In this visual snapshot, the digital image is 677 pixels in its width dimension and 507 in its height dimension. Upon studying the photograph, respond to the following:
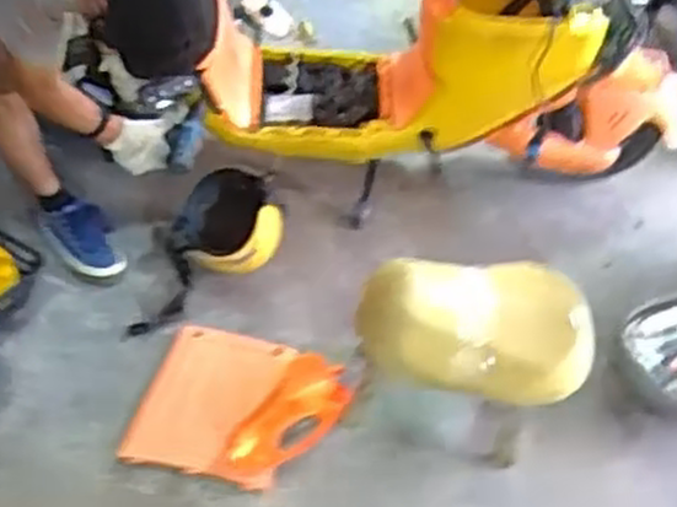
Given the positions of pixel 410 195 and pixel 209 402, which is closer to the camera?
pixel 209 402

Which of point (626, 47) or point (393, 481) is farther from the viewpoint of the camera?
point (626, 47)

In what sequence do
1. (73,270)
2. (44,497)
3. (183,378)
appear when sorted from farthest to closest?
1. (73,270)
2. (183,378)
3. (44,497)

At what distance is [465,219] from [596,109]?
517mm

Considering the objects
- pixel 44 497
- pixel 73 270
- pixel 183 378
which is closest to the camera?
pixel 44 497

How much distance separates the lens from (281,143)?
2.083m

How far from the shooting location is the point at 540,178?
7.987 ft

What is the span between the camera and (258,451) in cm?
170.5

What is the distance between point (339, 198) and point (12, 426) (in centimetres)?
89.2

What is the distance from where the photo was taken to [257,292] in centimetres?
202.2

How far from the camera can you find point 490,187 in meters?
2.479

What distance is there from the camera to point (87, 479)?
1.666 metres

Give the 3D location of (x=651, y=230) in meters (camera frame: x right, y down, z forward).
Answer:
(0.796, -0.059, 2.398)

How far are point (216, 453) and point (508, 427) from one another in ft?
1.821

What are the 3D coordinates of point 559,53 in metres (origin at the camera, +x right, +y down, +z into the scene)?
(0.441, -0.399, 1.878)

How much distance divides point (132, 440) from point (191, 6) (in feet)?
2.637

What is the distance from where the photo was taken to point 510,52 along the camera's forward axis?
1.897 m

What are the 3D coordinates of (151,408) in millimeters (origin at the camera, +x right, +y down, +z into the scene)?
(-353, 292, 1764)

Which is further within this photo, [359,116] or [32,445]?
[359,116]

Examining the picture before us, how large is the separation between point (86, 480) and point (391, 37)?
5.524ft

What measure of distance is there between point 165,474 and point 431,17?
3.395 ft

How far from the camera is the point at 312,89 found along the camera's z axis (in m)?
2.161

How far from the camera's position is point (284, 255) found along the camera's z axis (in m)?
2.077
